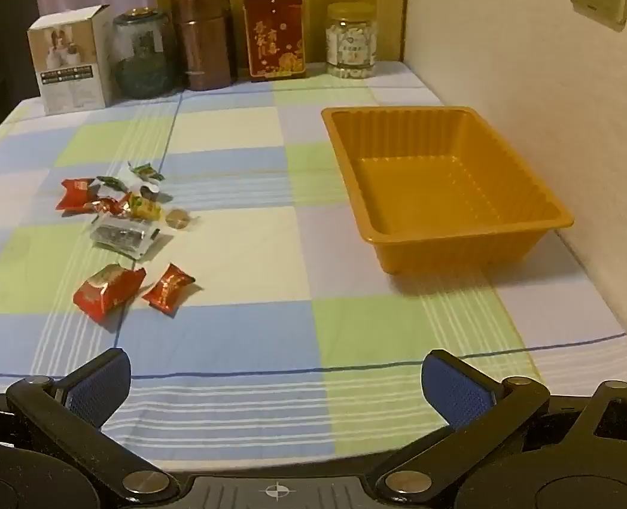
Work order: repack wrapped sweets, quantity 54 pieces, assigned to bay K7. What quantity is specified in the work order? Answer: 54 pieces
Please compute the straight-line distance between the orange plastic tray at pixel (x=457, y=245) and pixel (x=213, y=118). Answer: 0.475 meters
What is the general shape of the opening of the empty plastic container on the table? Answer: Roughly rectangular with rounded corners
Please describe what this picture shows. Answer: The picture shows a table with a checked cloth holding an empty orange plastic container, a scattering of small wrapped items, and several jars and boxes at the back, with a gripper in the foreground.
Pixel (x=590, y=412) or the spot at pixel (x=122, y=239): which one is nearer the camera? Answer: Pixel (x=590, y=412)
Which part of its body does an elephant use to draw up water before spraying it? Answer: Its trunk
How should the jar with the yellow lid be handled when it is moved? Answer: It should be gripped firmly around its body and kept upright.
